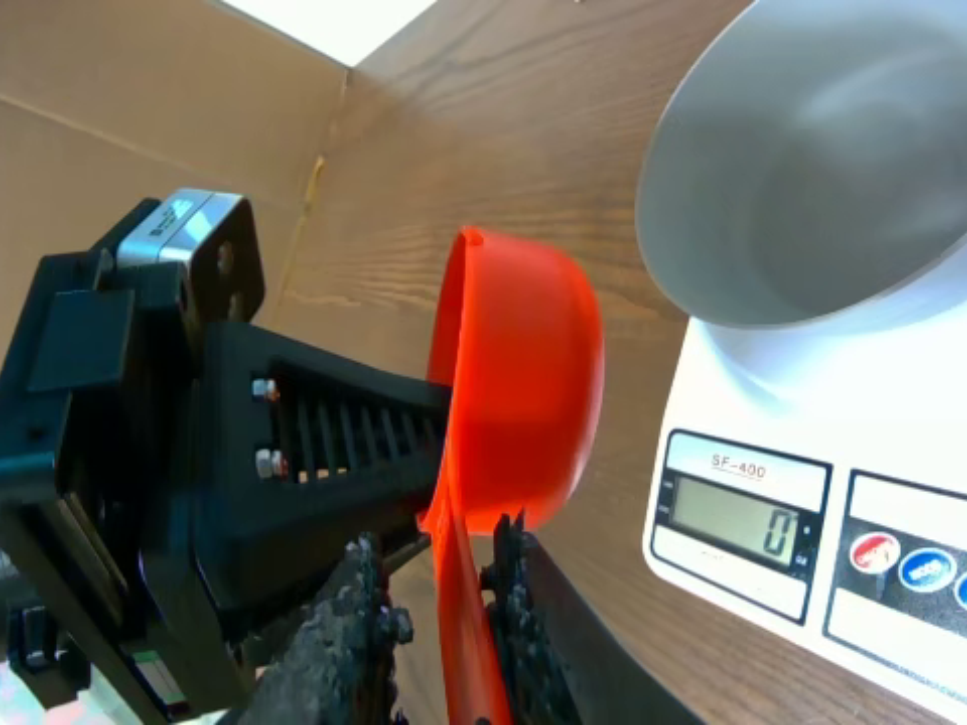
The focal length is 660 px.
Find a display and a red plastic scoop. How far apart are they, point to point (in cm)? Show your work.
Display: at (740, 520), depth: about 24.2 cm
Red plastic scoop: at (516, 353), depth: about 12.0 cm
Difference across the image: about 11.9 cm
Depth difference = 24.2 - 12.0 = 12.2 cm
Total distance = sqrt(difference across the image^2 + depth difference^2) = sqrt(11.9^2 + 12.2^2) = 17.0 cm
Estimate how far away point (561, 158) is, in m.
0.433
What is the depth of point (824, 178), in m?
0.221
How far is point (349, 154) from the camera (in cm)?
82.6
